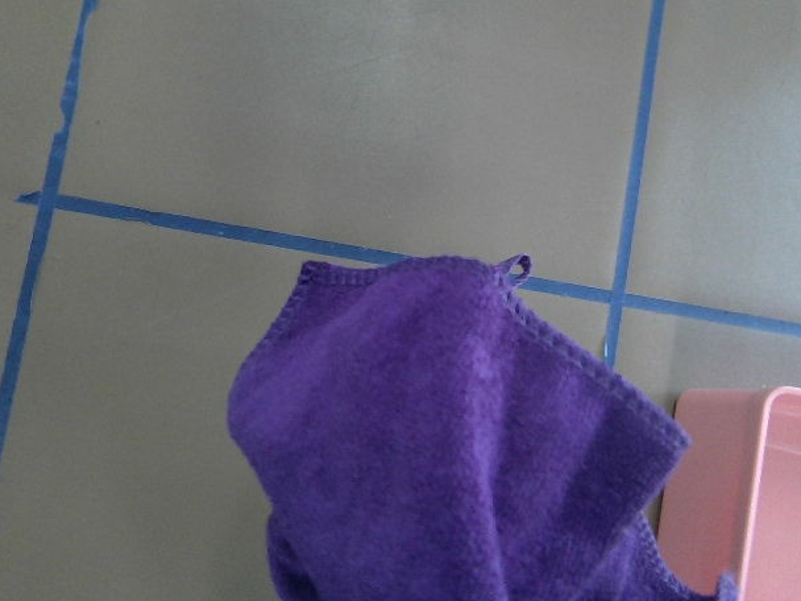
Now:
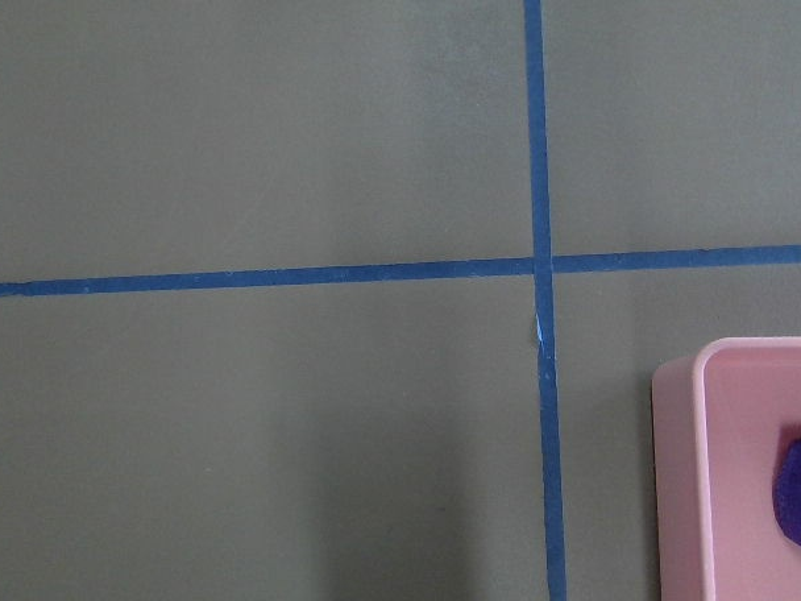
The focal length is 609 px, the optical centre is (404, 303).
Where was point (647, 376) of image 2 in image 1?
[674, 397]
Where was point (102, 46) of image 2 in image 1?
[271, 5]
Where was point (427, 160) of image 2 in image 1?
[546, 193]
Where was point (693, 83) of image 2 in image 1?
[744, 187]
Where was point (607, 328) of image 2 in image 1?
[654, 356]
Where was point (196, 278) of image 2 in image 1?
[331, 246]
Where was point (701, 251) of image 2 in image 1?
[726, 312]
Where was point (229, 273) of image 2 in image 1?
[362, 248]
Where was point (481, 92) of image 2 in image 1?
[597, 150]
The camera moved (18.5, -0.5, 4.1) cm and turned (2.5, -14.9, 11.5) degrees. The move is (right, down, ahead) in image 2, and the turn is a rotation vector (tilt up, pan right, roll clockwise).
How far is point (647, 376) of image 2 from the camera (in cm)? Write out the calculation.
In image 1: (674, 397)
Lens distortion: small
Without the rotation = (674, 397) rotated by (-2.5, 14.9, -11.5) degrees = (916, 359)
Parallax in x = 916 - 647 = 269 px
Pixels from centre = 916 - 404 = 512 px
Depth = (focal length × move right - pixels from centre × move ahead) / parallax = (609 × 18.5 - 512 × 4.1) / 269 = (11266.5 - 2099.2) / 269 = 9167.3 / 269 = 34.1 cm
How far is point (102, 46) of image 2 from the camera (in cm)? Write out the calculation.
In image 1: (271, 5)
Lens distortion: small
Without the rotation = (271, 5) rotated by (-2.5, 14.9, -11.5) degrees = (380, 62)
Parallax in x = 380 - 102 = 278 px
Pixels from centre = 380 - 404 = -24 px
Depth = (focal length × move right - pixels from centre × move ahead) / parallax = (609 × 18.5 - (-24) × 4.1) / 278 = (11266.5 - (-98.4)) / 278 = 11364.9 / 278 = 40.9 cm
